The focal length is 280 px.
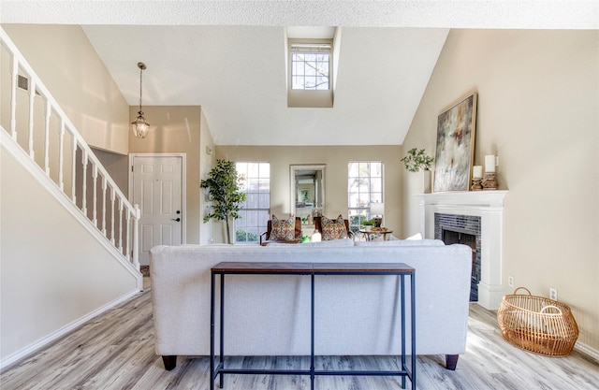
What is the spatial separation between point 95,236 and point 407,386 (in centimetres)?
315

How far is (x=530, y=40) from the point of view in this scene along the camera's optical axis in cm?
276

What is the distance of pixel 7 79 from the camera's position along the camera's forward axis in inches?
126

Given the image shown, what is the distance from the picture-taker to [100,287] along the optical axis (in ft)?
9.76

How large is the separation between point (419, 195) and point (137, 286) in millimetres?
4552

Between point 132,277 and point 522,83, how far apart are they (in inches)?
195

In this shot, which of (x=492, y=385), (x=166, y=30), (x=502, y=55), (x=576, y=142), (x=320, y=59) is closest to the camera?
(x=492, y=385)

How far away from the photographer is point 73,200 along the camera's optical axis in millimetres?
2738

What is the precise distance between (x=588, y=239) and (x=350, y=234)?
3.48m

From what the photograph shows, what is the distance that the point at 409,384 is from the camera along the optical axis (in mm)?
1862

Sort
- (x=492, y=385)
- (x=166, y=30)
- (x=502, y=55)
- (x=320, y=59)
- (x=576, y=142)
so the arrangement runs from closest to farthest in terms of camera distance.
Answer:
1. (x=492, y=385)
2. (x=576, y=142)
3. (x=502, y=55)
4. (x=166, y=30)
5. (x=320, y=59)

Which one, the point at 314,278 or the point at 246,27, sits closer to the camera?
the point at 314,278

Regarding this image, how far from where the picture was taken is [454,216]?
160 inches

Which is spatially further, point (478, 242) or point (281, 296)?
point (478, 242)

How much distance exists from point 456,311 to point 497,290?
1.71 m

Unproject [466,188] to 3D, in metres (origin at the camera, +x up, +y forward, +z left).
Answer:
(0.09, 3.66, -2.19)

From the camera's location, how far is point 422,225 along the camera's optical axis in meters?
5.00

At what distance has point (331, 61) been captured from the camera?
218 inches

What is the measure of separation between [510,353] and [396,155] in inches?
183

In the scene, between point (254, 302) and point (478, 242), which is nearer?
point (254, 302)

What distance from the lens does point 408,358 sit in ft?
6.96

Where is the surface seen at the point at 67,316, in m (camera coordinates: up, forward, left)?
(-1.12, 2.57, 2.13)

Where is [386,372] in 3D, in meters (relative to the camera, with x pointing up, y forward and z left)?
(-1.12, 1.76, -0.55)
